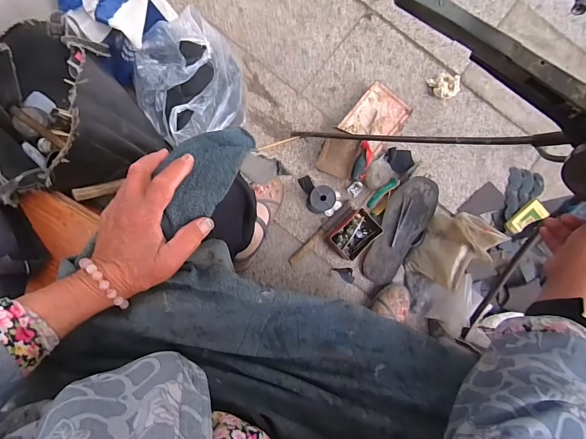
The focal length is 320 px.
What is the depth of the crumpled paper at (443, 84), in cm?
82.0
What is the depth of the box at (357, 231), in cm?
79.0
